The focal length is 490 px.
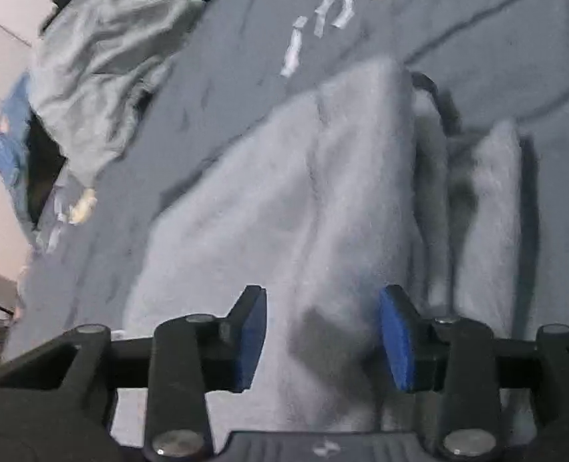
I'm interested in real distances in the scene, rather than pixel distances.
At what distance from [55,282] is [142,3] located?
1.392 ft

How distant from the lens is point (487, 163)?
0.643ft

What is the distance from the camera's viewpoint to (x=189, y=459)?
0.061 meters

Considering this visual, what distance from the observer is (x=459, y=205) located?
0.199m

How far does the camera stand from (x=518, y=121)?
0.203m

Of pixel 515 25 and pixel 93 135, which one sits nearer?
pixel 515 25

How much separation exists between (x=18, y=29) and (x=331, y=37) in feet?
7.912

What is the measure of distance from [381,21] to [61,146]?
56.1 centimetres

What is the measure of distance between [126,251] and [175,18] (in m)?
0.375

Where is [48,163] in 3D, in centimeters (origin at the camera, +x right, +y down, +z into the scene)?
(-59.5, -15.4, 113.9)

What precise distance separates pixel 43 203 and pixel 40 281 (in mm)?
545

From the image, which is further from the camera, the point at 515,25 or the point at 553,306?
the point at 515,25

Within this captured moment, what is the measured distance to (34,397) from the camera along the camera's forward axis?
0.069 meters

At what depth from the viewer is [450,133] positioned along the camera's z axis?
9.09 inches

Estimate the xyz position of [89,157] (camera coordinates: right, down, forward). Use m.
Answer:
(-0.279, -0.099, 0.662)

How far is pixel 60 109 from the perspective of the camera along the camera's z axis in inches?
26.68

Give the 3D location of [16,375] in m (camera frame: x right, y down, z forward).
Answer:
(-0.048, 0.026, 0.076)

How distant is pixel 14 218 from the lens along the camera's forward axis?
1.836 metres

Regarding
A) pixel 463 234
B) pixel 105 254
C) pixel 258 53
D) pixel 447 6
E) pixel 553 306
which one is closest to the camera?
pixel 553 306

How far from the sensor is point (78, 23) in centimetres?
66.4

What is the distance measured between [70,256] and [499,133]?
1.913 feet

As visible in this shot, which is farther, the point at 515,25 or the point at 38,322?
the point at 38,322

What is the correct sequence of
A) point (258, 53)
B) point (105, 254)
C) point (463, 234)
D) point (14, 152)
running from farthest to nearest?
point (14, 152) > point (105, 254) > point (258, 53) > point (463, 234)
